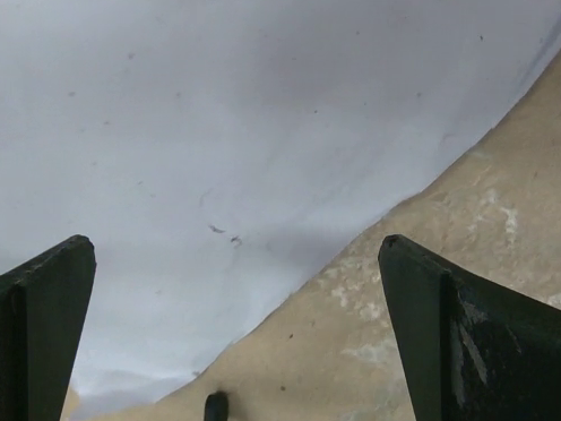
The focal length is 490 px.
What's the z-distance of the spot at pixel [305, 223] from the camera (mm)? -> approximately 207 millimetres
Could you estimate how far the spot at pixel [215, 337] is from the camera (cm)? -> approximately 23.4 centimetres
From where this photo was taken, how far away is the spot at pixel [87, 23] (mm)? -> approximately 200 millimetres
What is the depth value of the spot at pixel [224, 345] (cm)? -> approximately 23.5 centimetres
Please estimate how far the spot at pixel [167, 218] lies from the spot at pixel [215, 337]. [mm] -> approximately 62 millimetres
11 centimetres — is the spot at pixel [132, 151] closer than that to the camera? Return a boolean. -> false
